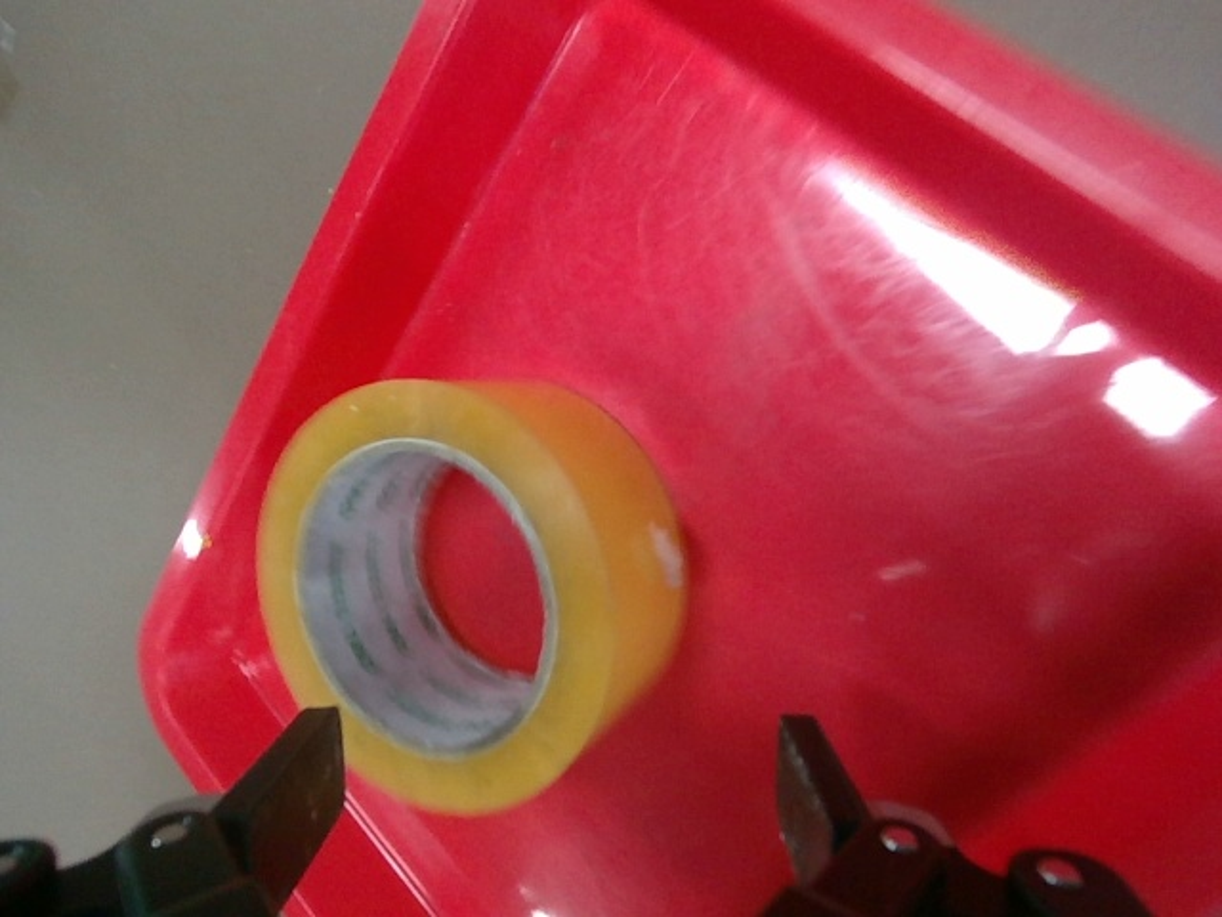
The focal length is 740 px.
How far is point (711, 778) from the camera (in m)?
0.214
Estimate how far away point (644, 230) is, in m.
0.204
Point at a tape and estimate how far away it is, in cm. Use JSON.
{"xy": [621, 554], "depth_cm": 17.2}
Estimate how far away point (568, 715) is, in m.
0.172
